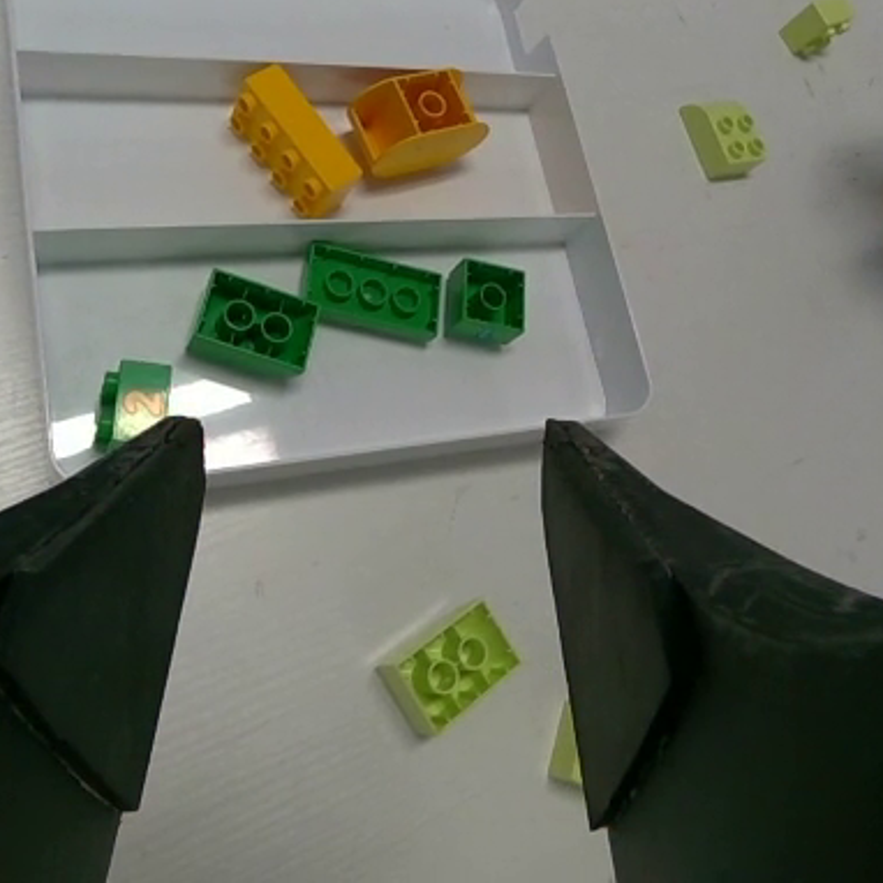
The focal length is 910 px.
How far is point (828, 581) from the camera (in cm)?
8.3
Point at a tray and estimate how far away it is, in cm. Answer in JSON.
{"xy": [144, 5], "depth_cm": 42.7}
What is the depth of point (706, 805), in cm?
7.1
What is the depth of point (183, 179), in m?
0.405
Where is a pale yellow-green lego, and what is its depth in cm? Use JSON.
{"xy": [826, 17], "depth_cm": 57.8}
